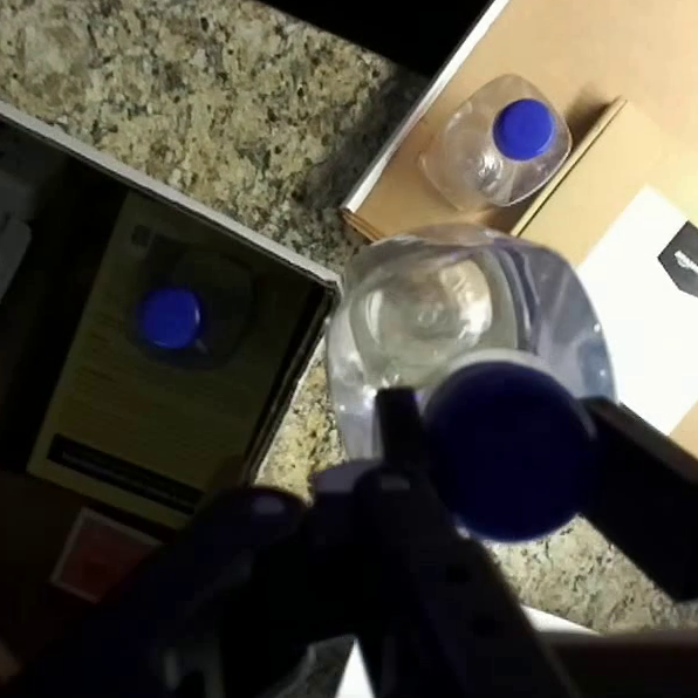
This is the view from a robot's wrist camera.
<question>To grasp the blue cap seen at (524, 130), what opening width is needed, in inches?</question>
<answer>Looks like 1.2 inches.</answer>
